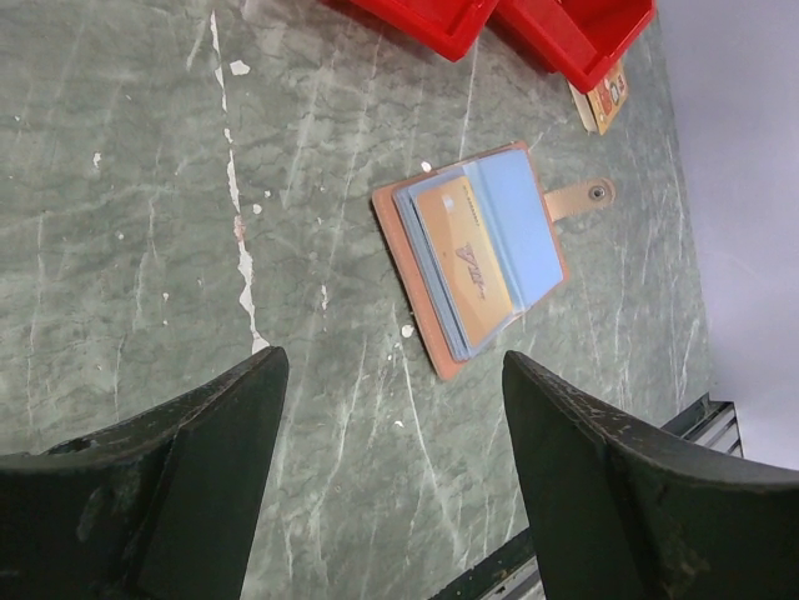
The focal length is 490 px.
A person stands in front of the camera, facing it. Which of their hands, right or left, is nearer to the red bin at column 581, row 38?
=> left
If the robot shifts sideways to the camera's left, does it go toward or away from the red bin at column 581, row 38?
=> away from
